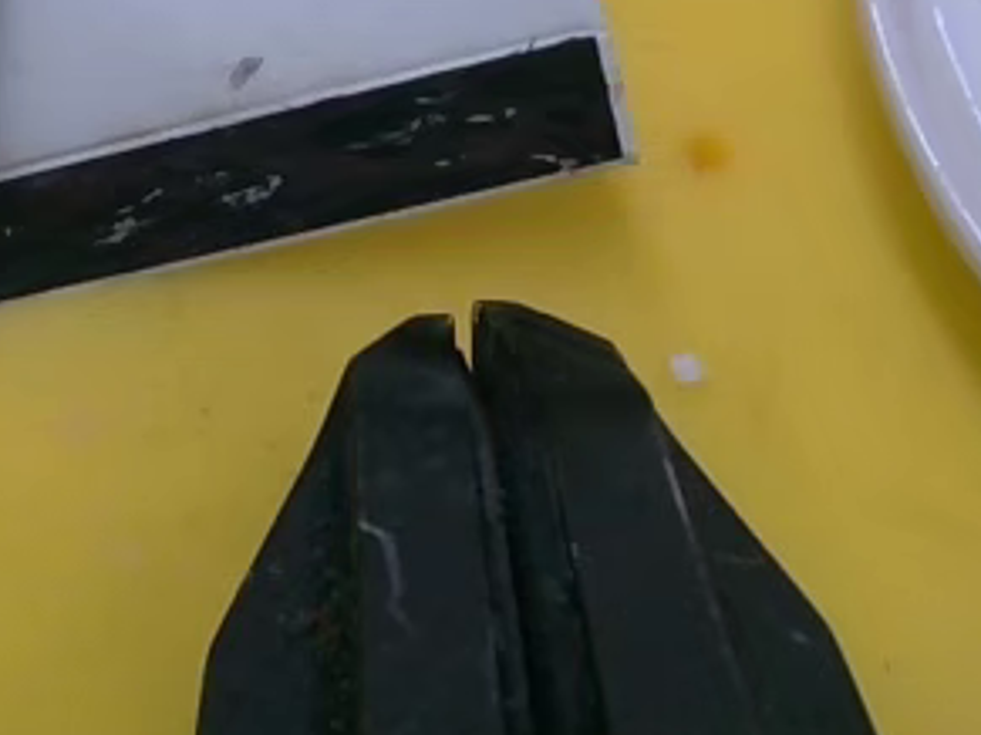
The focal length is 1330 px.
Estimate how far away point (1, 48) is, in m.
0.12
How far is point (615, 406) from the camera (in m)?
0.08
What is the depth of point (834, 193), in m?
0.13
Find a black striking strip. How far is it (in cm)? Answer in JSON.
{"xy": [503, 119], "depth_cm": 11.5}
